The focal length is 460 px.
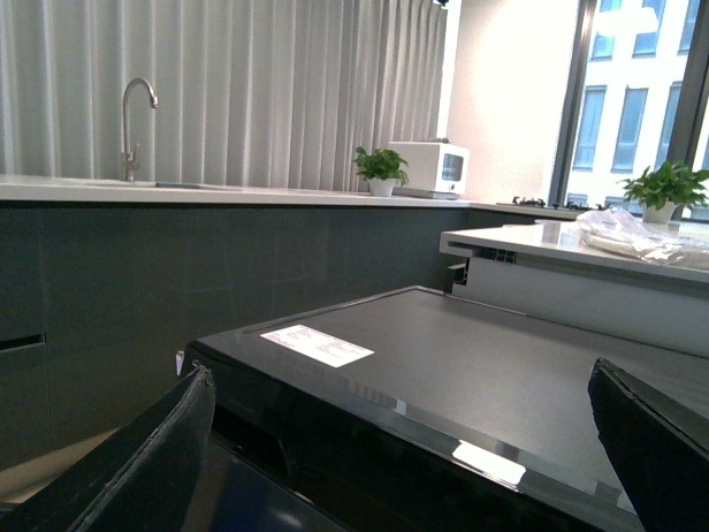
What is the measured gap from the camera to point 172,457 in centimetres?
8.0

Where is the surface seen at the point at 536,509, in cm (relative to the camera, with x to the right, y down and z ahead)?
(11.6, 15.5, 28.7)

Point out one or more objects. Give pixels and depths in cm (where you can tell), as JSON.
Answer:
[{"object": "tap", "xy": [129, 164], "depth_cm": 170.2}, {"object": "long desk", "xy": [213, 195]}]

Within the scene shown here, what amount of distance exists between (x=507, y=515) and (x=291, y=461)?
19.4 centimetres

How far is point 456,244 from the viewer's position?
0.868 meters

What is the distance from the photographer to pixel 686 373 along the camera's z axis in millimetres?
565

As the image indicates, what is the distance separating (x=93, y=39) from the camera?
62.55 inches

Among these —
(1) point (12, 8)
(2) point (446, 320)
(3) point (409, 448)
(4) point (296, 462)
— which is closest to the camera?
(3) point (409, 448)

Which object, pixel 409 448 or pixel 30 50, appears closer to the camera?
pixel 409 448

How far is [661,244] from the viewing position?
0.694m

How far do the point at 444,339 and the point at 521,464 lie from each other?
0.935 ft

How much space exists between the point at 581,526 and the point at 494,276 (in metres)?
0.588

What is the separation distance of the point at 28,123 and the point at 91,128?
0.631 ft

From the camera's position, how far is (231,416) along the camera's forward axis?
0.460m

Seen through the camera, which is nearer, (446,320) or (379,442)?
(379,442)

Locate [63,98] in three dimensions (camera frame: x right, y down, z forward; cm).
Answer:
(-98.7, -56.9, 154.6)

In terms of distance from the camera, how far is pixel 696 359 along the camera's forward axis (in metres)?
0.618

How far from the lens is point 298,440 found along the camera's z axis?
0.407m
